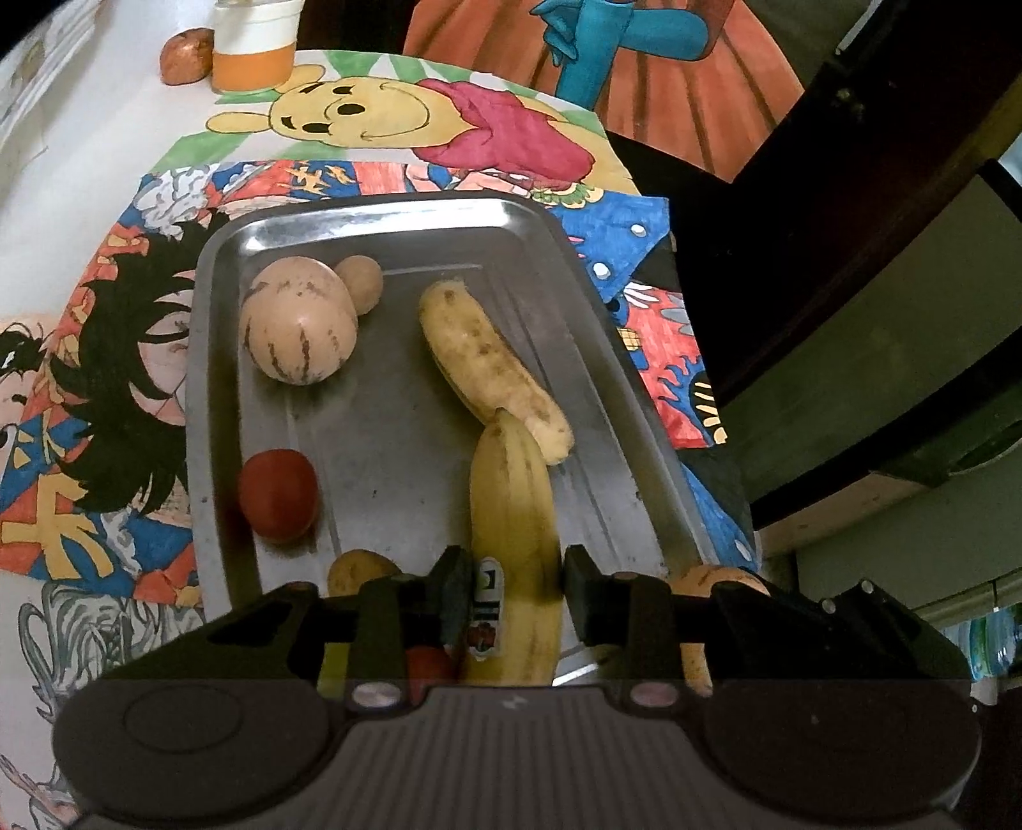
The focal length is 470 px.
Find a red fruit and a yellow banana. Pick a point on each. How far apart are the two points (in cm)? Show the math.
Red fruit: pixel (278, 491), depth ≈ 14.4 cm
Yellow banana: pixel (470, 350), depth ≈ 18.2 cm
Gap in the image plane ≈ 8.1 cm
Depth gap = 18.2 − 14.4 = 3.8 cm
Total distance = √(gap in the image plane² + depth gap²) = √(8.1² + 3.8²) = 8.9 cm
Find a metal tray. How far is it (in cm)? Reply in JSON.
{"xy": [388, 436], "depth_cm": 18.9}
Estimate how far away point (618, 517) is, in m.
0.202
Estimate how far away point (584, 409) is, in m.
0.222
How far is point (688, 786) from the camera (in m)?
0.040
